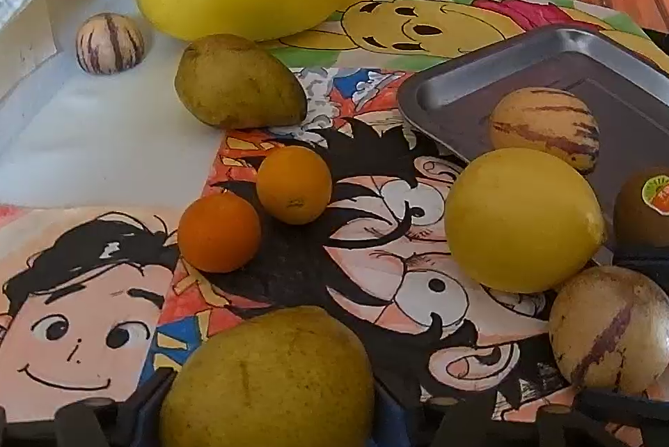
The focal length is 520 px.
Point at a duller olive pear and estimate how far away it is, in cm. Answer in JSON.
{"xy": [239, 81], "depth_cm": 25.6}
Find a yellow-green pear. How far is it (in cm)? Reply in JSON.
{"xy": [269, 414], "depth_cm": 10.9}
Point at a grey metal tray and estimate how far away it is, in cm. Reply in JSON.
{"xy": [613, 62], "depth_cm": 29.3}
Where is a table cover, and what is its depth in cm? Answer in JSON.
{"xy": [56, 313], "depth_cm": 20.1}
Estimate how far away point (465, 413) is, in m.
0.094
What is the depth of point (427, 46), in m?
0.358
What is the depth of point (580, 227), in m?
0.160
